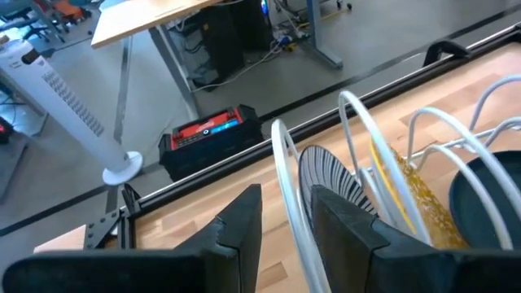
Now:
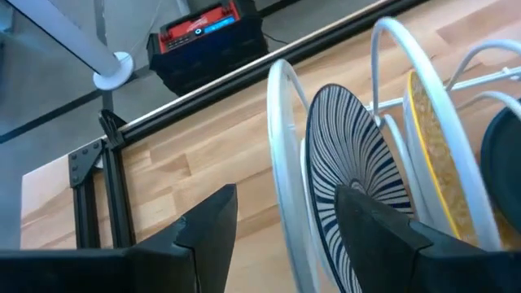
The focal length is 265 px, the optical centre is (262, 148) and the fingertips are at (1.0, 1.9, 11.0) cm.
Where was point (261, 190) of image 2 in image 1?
[267, 248]
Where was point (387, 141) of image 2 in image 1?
[367, 192]
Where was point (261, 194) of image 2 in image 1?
[267, 254]
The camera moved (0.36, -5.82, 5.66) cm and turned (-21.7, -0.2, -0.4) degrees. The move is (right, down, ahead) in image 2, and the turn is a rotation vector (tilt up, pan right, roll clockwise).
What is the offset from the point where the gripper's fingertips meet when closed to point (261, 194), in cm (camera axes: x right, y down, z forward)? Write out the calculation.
In image 1: (267, 254)
Lens distortion: small
With the camera's turn undone = (267, 254) rotated by (21.7, 0.2, 0.4) degrees = (267, 149)
Parallax in y = 149 - 194 = -45 px
Pixels from centre = 149 - 148 = 1 px
Depth = (focal length * move down - pixels from centre * move ahead) / parallax = (265 * (-5.82) - 1 * 5.66) / (-45) = (-1542.3 - 5.66) / (-45) = -1547.96 / (-45) = 34.4 cm
Right of the camera = (x - centre x) * depth / focal length = (261 - 262) * 34.4 / 265 = -0.1 cm
Down from the camera = (y - centre y) * depth / focal length = (194 - 148) * 34.4 / 265 = 6.0 cm
From the fingertips = (right, down, depth) - fingertips = (-0.1, 6.0, 34.4) - (1.0, 1.9, 11.0) = (-1.1, 4.1, 23.4) cm
Between the fingers? no
